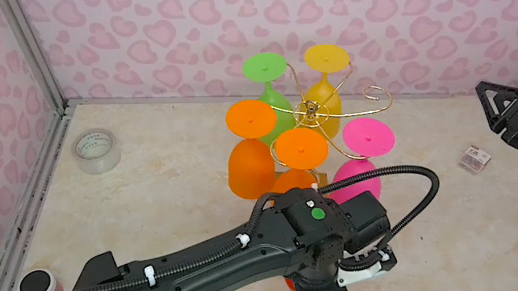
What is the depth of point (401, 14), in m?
1.09
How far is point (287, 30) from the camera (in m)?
1.12
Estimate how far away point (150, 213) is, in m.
1.03
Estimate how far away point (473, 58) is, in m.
1.18
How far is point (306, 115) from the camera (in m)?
0.77
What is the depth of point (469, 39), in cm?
113.6
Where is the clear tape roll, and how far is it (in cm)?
(96, 152), 112.5 cm
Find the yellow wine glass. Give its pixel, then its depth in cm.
(322, 114), 76.6 cm
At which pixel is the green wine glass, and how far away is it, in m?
(268, 68), 0.823 m
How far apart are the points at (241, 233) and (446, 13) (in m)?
0.81
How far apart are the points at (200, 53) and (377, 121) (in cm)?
56.5
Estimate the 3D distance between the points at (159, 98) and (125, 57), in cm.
14.5
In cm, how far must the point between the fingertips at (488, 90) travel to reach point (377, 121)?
16.1
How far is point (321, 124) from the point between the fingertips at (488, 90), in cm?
24.4
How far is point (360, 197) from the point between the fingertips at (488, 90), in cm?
25.9
